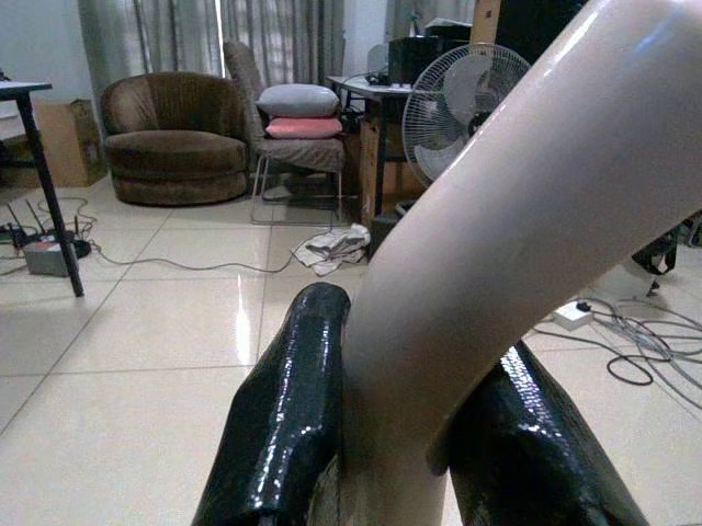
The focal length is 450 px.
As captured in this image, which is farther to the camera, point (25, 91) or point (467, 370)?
point (25, 91)

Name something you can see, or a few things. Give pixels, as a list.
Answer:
- dustpan handle (517, 220)

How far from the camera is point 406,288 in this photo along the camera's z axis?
0.199 feet

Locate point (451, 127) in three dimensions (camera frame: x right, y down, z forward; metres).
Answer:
(0.282, -0.369, 1.247)

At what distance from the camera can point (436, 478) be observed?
75 millimetres

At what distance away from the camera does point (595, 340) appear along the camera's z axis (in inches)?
50.49

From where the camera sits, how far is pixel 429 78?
119.9cm

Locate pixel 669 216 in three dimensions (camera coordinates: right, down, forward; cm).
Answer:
(5.1, -0.7, 7.0)

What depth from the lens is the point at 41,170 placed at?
125.0 centimetres

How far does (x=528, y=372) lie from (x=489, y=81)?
130.5 centimetres

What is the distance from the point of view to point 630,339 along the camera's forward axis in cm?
128.8

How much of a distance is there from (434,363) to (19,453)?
3.791 feet

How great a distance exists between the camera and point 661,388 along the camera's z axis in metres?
1.107

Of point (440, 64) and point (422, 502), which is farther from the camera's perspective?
point (440, 64)

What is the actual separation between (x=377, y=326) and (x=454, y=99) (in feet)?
4.186

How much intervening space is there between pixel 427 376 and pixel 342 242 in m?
1.616

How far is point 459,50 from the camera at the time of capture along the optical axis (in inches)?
46.43

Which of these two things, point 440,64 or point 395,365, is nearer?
point 395,365
